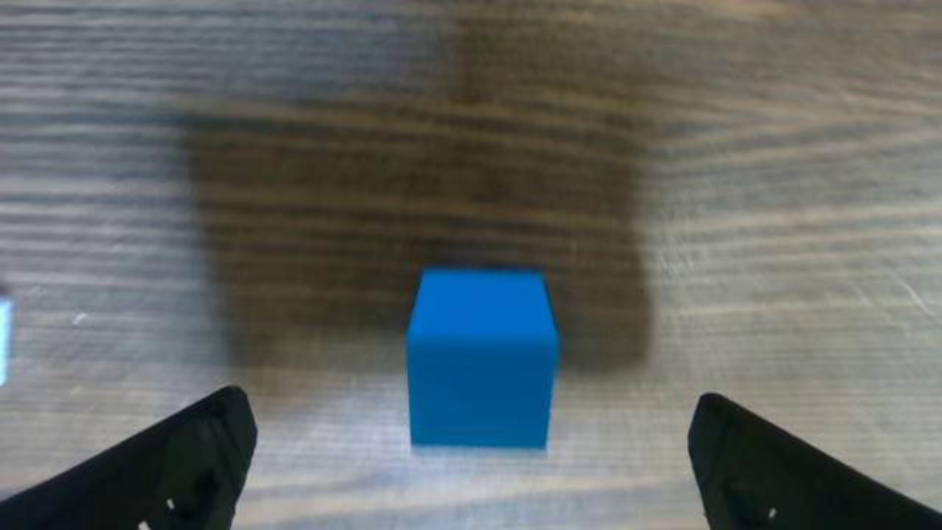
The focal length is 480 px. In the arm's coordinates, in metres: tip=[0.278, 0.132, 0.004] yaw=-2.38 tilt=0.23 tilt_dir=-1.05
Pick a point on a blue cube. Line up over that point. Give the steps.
Blue cube: pixel (482, 354)
Where the gripper would land: (473, 412)
Error right in the picture ≈ 0.002 m
Error up in the picture ≈ 0.020 m
Picture right, in the arm's axes = (cos(yaw), sin(yaw)) = (cos(-2.38), sin(-2.38)) = (-0.724, -0.690)
Picture up, in the arm's axes = (-sin(yaw), cos(yaw)) = (0.690, -0.724)
Move = error right × picture right + error up × picture up = 0.002 × (-0.724, -0.690) + 0.020 × (0.690, -0.724) = (0.012, -0.016) m
Target = tip + move = (0.278, 0.132) + (0.012, -0.016) = (0.290, 0.116) m
Distance to move = √(0.012² + (-0.016)²) = 0.02000 m
Lined up before the move (within 0.02 m)? 0.02000 ≥ 0.02, so no
